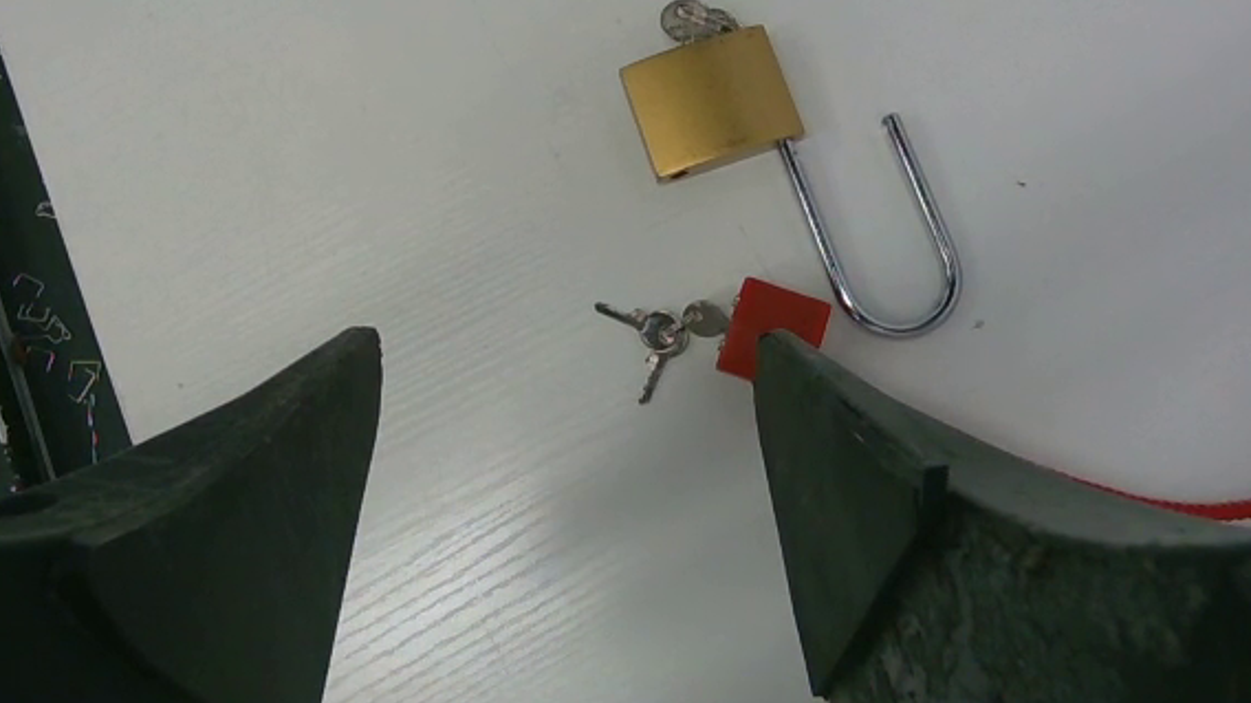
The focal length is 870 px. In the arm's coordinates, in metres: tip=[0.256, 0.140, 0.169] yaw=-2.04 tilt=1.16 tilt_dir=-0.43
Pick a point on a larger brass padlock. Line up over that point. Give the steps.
Larger brass padlock: at (710, 102)
Spot straight below the gripper: (613, 427)
Offset right in the picture ≈ 0.038 m
Offset up in the picture ≈ 0.113 m
Picture right, in the arm's axes = (cos(yaw), sin(yaw)) = (cos(-2.04), sin(-2.04)) = (-0.452, -0.892)
Picture up, in the arm's axes = (-sin(yaw), cos(yaw)) = (0.892, -0.452)
Move = offset right · picture right + offset up · picture up = 0.038 · (-0.452, -0.892) + 0.113 · (0.892, -0.452) = (0.084, -0.085) m
New position = tip + move = (0.256, 0.140) + (0.084, -0.085) = (0.340, 0.055) m
Distance to move = √(0.084² + (-0.085)²) = 0.120 m
Lined up before the move (within 0.02 m)? 0.120 ≥ 0.02, so no
